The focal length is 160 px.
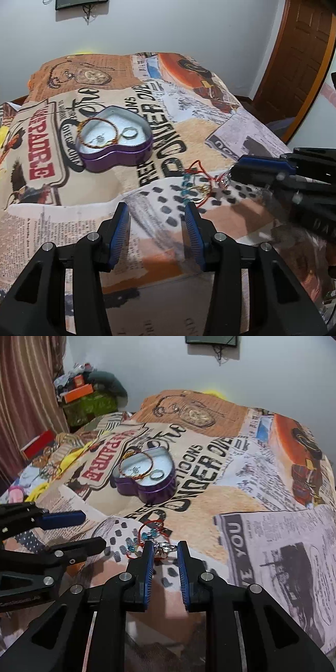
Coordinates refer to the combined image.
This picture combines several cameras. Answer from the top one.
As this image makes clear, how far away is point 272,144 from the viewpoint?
1.030ft

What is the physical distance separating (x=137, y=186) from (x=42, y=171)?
134mm

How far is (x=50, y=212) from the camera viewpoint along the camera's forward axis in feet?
0.442

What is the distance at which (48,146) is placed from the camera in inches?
7.41

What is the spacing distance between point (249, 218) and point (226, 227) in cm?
3.1

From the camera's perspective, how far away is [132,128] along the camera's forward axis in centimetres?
21.0

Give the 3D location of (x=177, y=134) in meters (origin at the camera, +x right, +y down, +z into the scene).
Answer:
(0.015, -0.048, 0.225)

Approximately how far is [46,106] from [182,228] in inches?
15.50

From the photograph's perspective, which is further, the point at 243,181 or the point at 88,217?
the point at 88,217

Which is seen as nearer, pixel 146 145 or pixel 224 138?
pixel 146 145

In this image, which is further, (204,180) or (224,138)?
(224,138)

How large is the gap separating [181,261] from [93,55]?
774mm

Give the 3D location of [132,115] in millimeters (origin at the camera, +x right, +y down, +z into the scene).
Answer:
(-51, -76, 219)

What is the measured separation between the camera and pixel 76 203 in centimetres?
15.6

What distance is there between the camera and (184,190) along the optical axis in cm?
16.2

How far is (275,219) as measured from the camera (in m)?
0.142

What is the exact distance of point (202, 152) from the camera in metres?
0.200

